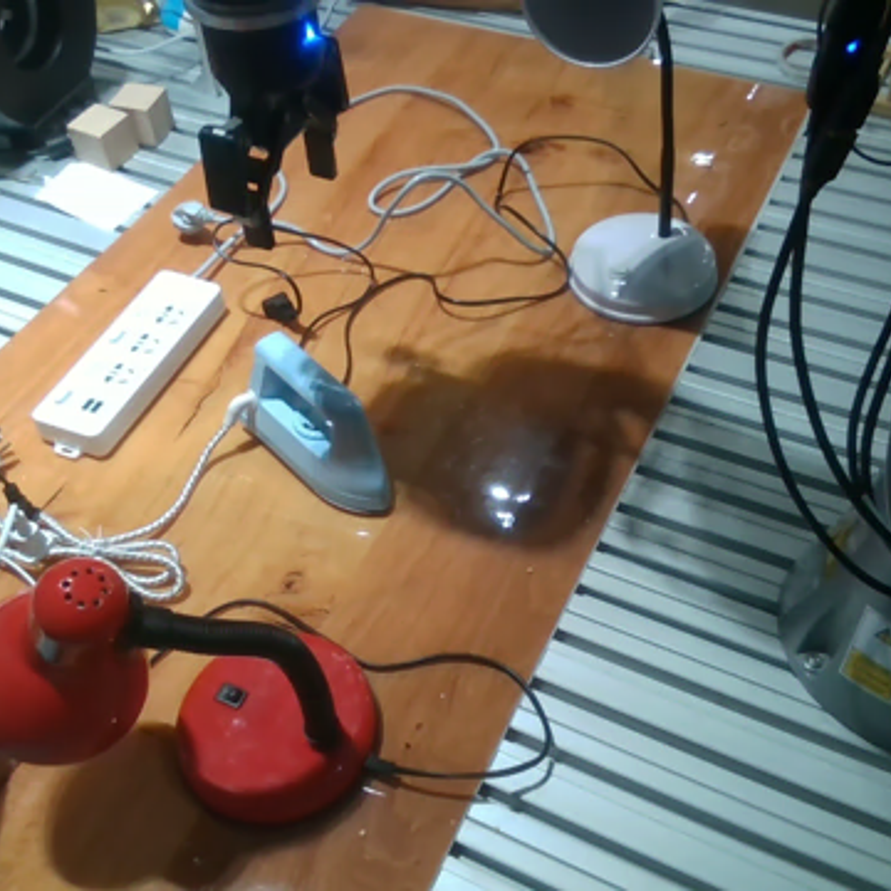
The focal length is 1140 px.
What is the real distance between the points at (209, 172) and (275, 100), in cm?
6.6
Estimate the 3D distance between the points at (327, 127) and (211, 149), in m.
0.119
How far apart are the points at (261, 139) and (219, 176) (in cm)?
3.9
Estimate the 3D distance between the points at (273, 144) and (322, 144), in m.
0.087
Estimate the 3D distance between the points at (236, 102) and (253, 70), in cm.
2.9
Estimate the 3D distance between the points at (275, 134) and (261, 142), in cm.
1.1
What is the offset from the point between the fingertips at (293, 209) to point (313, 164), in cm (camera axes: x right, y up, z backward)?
1.2, 3.8, -2.0
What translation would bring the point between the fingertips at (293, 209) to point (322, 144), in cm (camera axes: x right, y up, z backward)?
2.2, 4.8, -0.1
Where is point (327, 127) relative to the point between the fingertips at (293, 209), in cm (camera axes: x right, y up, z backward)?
2.7, 5.6, 1.5
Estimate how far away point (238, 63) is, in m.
0.715
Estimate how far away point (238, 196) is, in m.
0.748
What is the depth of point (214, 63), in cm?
72.9
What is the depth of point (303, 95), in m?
0.771
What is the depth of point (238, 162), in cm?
73.5
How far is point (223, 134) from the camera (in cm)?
72.5
